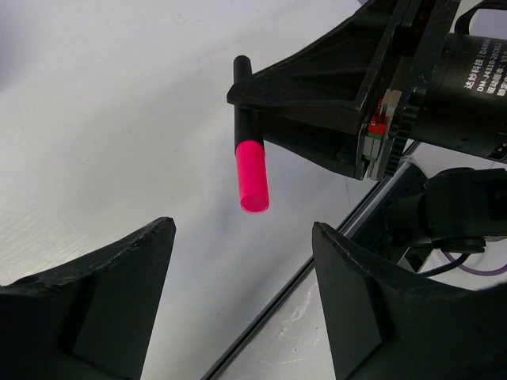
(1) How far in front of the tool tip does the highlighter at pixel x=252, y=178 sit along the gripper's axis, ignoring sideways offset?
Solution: approximately 26 mm
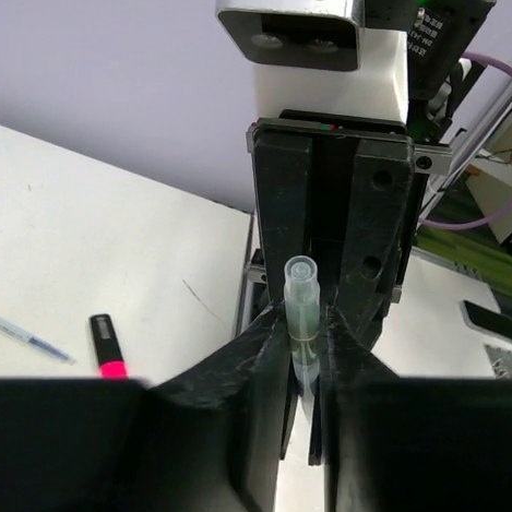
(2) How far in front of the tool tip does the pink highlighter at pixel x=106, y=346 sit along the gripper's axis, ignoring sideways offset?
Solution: approximately 157 mm
